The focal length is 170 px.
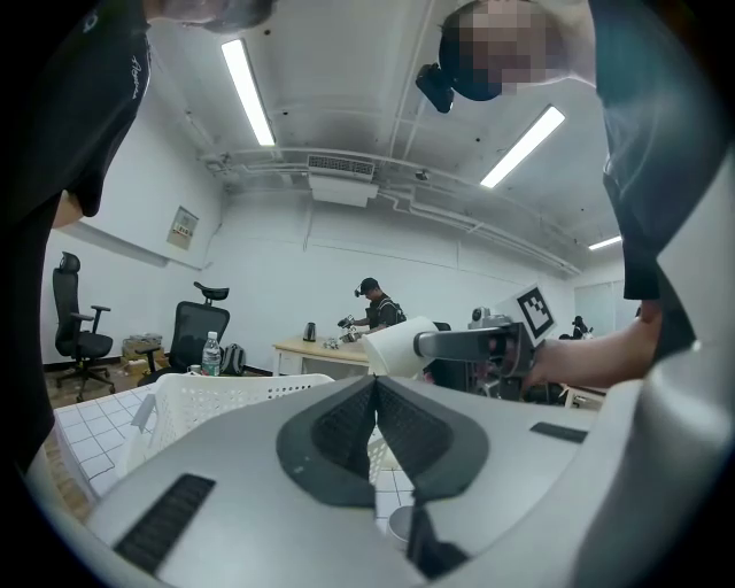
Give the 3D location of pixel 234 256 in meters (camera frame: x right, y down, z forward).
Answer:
(-2.272, -0.627, 2.460)

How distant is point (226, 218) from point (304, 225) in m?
1.58

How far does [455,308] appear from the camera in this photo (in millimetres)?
2815

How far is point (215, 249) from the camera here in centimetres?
242.2

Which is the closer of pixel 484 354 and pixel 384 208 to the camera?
pixel 484 354

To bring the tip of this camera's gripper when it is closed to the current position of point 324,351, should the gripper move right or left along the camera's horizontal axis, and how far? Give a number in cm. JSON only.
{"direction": "left", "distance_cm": 45.1}

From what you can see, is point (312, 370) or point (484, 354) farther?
point (312, 370)

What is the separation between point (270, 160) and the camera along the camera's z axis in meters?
2.08

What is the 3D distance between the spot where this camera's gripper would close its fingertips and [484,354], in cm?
11.2

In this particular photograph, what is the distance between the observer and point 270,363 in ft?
7.78

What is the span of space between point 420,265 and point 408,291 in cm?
49.4

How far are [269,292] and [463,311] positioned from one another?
10.645 feet

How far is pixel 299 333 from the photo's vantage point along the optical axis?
247.3cm

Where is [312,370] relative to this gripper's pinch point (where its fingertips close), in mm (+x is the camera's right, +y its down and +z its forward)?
(-866, 1107, 2316)

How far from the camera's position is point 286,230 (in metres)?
2.62

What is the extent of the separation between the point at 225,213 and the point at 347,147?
248.1cm

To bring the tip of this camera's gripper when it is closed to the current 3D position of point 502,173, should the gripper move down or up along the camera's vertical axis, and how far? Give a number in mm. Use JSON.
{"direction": "up", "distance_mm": 1407}

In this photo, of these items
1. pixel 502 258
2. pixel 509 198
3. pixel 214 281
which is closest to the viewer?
pixel 509 198

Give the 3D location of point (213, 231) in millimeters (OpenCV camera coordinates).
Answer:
(-2812, -1122, 2384)

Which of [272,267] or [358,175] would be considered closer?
[358,175]

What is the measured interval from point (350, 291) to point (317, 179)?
169.0 centimetres

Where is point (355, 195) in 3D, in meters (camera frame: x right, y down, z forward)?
(-0.216, -1.482, 2.408)

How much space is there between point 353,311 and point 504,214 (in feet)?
11.50

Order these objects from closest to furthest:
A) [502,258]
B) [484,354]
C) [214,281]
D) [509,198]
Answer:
1. [484,354]
2. [509,198]
3. [214,281]
4. [502,258]

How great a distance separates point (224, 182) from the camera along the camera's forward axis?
2.28m

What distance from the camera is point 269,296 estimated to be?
2471 mm

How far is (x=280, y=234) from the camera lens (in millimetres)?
2597
